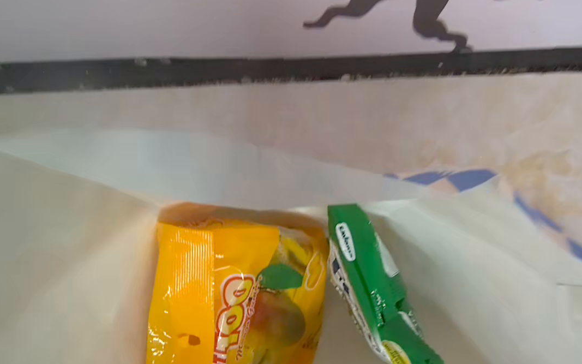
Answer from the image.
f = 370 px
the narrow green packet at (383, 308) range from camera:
8 inches.
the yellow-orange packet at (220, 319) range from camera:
9 inches.
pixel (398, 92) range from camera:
16 inches.
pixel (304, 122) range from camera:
16 inches.
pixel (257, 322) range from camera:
9 inches.
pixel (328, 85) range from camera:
16 inches.
